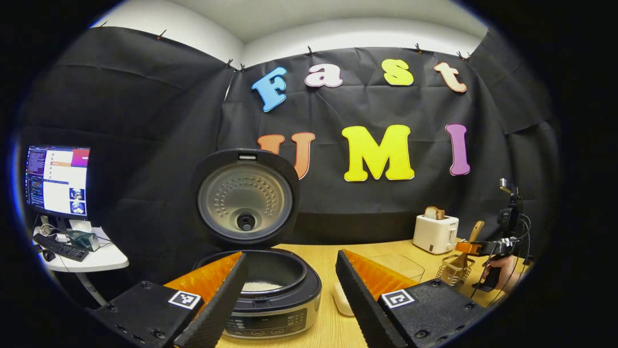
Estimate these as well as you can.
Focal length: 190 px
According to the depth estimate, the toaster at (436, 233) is 0.56 meters from the camera.
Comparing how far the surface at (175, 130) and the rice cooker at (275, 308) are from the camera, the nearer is the rice cooker at (275, 308).
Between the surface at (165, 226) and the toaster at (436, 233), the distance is 1.24 meters.
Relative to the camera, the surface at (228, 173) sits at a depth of 0.31 meters.
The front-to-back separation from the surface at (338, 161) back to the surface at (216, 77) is 0.14 meters.
